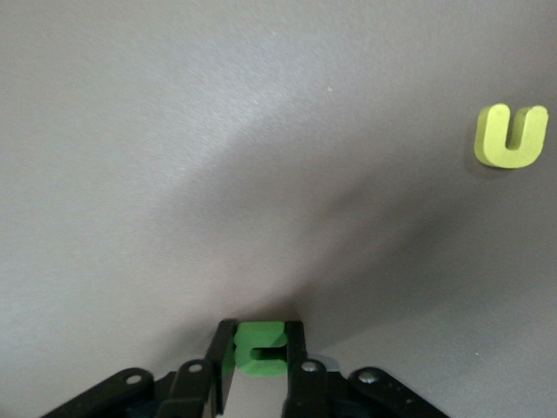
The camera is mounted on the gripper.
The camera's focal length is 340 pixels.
<question>From the camera, how far is point <285, 35> (inches)? Just the number.</question>
<answer>5.2</answer>
<question>How far is point <341, 394> to point <285, 35> (inches)? Just the number.</question>
<answer>5.2</answer>
<question>Judge whether point <341, 394> lies more than 6 inches away from the camera. Write 1 for yes and 0 for no.</question>
<answer>0</answer>
<question>Which sits closer to the camera, point <72, 253> or point <355, 32>, in this frame?</question>
<answer>point <355, 32></answer>
